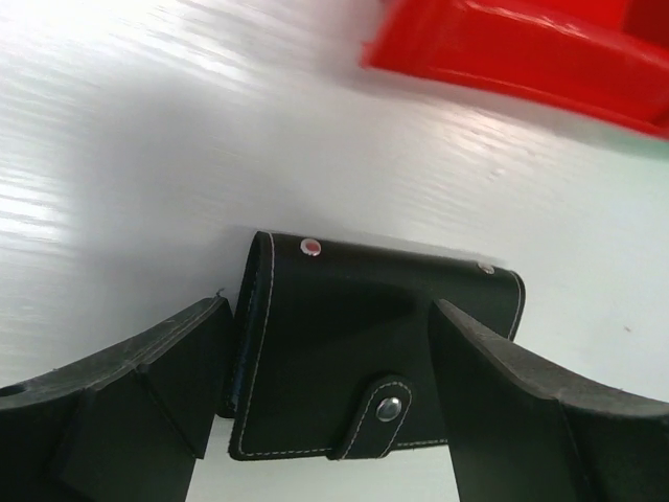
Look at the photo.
1. Camera distance of the card holder at (362, 346) in mm?
151 millimetres
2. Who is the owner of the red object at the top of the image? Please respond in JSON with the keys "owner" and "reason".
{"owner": null, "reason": "The owner of the red object cannot be determined from the photo."}
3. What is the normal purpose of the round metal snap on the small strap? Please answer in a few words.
Fastening the strap closed
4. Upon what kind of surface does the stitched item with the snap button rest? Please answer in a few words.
On a shiny, light grey surface
